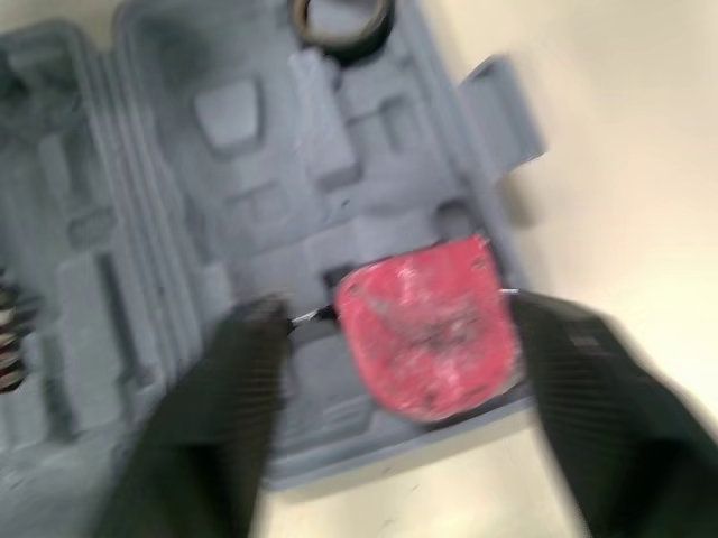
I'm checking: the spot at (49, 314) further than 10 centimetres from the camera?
yes
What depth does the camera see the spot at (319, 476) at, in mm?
Maybe 146 millimetres.
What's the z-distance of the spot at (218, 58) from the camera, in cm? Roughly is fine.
It's roughly 18 centimetres from the lens.
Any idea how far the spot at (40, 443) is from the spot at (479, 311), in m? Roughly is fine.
They're about 0.17 metres apart.
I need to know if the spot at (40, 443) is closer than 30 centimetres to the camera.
yes
